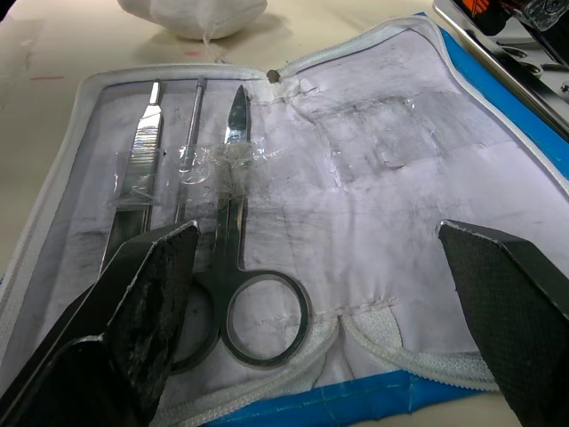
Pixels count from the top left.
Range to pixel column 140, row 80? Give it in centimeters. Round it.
16
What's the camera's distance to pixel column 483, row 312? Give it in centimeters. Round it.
8
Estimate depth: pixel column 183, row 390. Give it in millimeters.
81
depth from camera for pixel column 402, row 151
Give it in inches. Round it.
5
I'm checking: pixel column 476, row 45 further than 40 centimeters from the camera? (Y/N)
N
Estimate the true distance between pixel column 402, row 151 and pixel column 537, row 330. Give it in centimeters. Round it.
8
